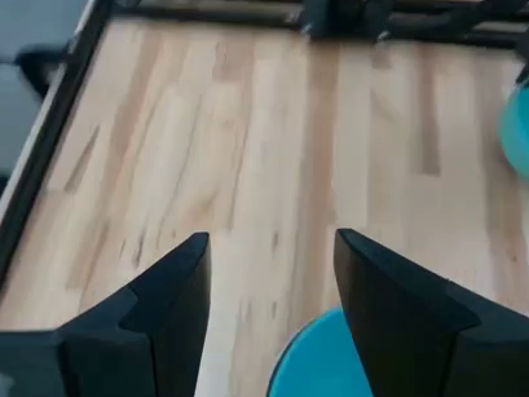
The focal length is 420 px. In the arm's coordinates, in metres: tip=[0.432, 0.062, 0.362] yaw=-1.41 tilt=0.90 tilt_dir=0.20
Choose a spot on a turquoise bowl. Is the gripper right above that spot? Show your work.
Turquoise bowl: pixel (318, 378)
Spot straight below the gripper: (264, 383)
Offset right in the image: about 0.036 m
Offset up in the image: about -0.010 m
Image right, in the arm's axes = (cos(yaw), sin(yaw)) = (cos(-1.41), sin(-1.41)) = (0.160, -0.987)
Image up, in the arm's axes = (-sin(yaw), cos(yaw)) = (0.987, 0.160)
Move = offset right * image right + offset up * image up = 0.036 * (0.160, -0.987) + (-0.010) * (0.987, 0.160) = (-0.004, -0.037) m
Goal = tip + move = (0.432, 0.062) + (-0.004, -0.037) = (0.428, 0.025) m
Distance to move = sqrt((-0.004)^2 + (-0.037)^2) = 0.037 m
Lined up (within 0.02 m)? 0.037 >= 0.02, so no
